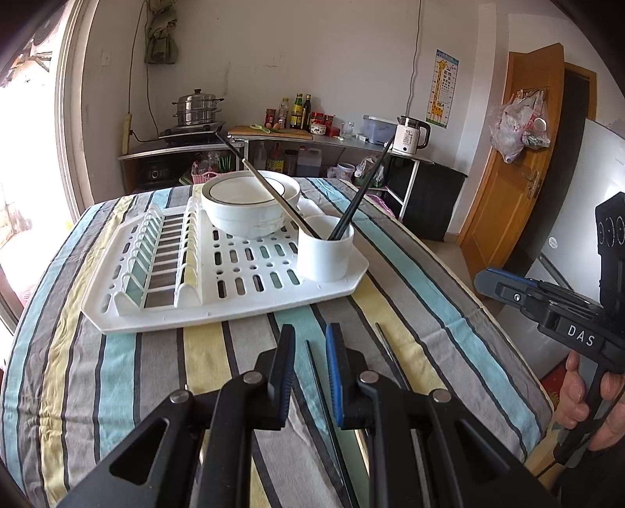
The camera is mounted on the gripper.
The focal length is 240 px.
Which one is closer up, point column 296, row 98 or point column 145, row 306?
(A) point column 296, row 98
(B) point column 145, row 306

(B) point column 145, row 306

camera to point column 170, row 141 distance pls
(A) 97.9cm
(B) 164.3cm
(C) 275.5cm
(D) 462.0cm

(A) 97.9cm

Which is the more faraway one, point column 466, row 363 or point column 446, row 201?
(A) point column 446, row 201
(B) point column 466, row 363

(A) point column 446, row 201

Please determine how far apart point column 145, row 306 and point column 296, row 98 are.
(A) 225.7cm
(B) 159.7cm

(B) 159.7cm

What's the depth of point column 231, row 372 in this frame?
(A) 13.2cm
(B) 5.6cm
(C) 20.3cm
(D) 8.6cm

(C) 20.3cm

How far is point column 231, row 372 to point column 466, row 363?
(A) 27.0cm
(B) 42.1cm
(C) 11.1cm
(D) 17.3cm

(A) 27.0cm

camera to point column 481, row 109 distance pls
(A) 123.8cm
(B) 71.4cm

(A) 123.8cm

